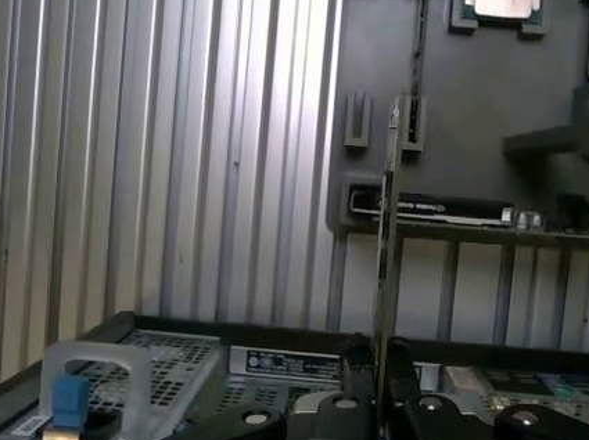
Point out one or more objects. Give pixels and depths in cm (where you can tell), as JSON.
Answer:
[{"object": "holder", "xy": [471, 97], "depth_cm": 35.7}, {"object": "ram", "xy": [385, 235]}]

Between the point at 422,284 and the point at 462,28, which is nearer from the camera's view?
the point at 462,28

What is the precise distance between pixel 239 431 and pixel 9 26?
0.387 m

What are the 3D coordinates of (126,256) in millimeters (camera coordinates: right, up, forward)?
(-117, -26, 393)

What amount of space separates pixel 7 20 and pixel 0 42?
0.64 inches

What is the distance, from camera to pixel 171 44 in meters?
0.380

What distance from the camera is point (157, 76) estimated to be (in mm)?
384

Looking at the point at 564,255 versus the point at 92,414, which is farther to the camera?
the point at 564,255

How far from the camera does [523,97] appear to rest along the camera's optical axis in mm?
354

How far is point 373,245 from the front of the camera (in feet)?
1.249

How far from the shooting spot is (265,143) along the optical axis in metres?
0.381

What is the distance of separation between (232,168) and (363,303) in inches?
5.21

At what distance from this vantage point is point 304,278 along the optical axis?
0.386 metres

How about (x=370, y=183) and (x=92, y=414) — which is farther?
(x=370, y=183)

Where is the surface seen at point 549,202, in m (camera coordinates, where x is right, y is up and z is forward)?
(0.173, 0.012, 0.358)

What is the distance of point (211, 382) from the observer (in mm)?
328

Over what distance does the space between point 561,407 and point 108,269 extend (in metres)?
0.307

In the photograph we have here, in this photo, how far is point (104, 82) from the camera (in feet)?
1.263
